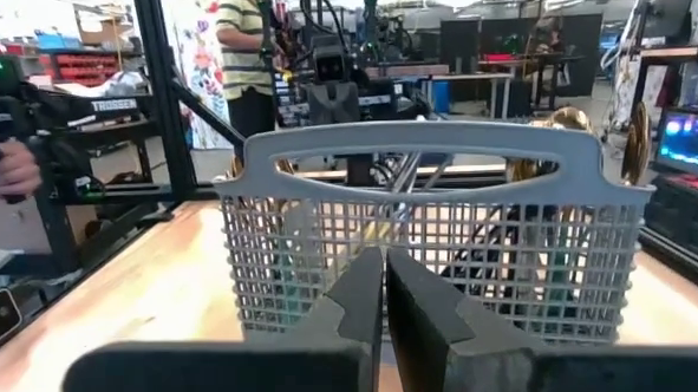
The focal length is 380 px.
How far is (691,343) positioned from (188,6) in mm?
4308

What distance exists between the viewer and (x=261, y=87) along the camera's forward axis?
2.48 meters

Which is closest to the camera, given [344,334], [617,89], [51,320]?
[344,334]

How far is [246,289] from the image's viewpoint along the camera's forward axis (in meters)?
0.34

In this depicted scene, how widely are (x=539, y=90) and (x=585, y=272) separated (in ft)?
16.44

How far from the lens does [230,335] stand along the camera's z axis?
370mm

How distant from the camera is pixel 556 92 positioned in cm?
460.8

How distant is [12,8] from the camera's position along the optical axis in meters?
3.65

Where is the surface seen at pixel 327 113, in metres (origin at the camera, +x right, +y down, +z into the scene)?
(-0.030, -0.115, 0.543)

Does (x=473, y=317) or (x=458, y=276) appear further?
(x=458, y=276)

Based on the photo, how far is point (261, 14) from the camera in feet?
7.75

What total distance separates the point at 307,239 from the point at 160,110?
0.55 metres

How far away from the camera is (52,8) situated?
3.86 meters

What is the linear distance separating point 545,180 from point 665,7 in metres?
4.60

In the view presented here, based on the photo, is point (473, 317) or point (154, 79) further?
point (154, 79)

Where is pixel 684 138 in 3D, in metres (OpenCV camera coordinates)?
(2.686, -0.458, 3.053)

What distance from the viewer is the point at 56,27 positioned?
3887 millimetres

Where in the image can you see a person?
(250, 47)
